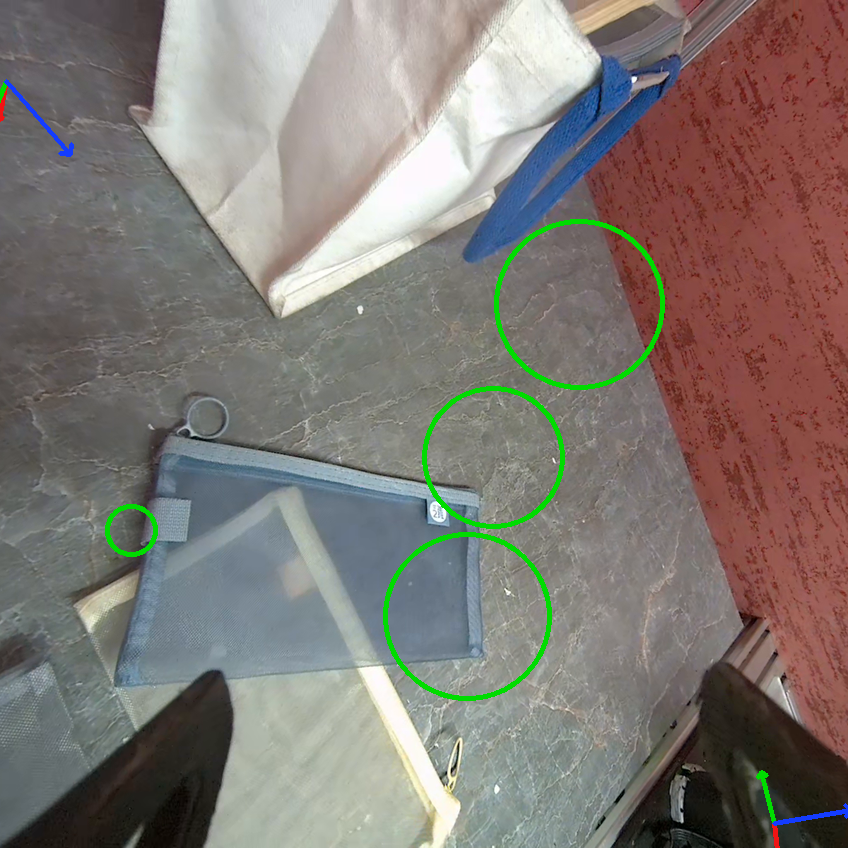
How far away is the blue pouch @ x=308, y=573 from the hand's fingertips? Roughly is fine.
23 cm.

